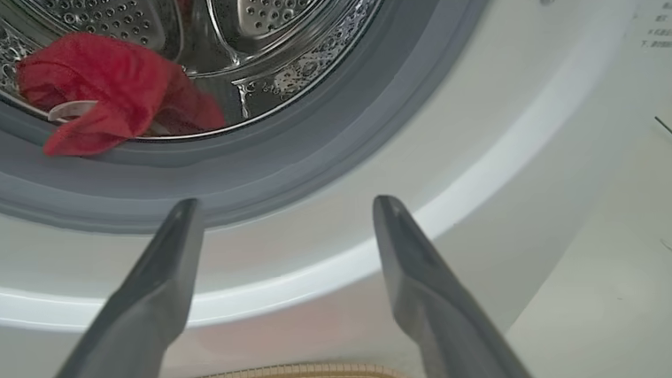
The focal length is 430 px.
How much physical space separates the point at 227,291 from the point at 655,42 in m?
0.269

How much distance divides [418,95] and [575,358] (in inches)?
24.30

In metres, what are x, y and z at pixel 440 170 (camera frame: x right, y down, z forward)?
(0.059, -0.011, 0.257)

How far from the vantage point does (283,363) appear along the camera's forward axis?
0.361m

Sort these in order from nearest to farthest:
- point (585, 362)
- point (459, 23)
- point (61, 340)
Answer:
point (459, 23)
point (61, 340)
point (585, 362)

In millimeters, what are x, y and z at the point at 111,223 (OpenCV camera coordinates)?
(-126, 20, 229)

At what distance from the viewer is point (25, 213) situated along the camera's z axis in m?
0.210

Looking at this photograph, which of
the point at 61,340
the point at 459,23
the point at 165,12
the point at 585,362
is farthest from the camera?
the point at 585,362

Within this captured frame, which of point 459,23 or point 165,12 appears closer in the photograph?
point 459,23

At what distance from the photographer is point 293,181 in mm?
239

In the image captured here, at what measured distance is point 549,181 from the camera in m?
0.264

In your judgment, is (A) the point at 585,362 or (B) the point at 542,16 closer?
(B) the point at 542,16

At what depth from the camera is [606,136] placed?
0.808 feet

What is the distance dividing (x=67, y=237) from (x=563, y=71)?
0.906 ft

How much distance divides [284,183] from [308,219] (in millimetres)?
32

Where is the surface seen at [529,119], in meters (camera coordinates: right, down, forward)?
(0.102, -0.038, 0.241)

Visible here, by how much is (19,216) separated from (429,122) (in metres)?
0.224

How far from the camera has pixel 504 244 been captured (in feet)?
1.001

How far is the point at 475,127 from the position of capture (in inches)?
9.46

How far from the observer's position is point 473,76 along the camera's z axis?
21.7 centimetres

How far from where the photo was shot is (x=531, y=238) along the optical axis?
1.007 feet

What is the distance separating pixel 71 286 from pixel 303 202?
0.488 feet
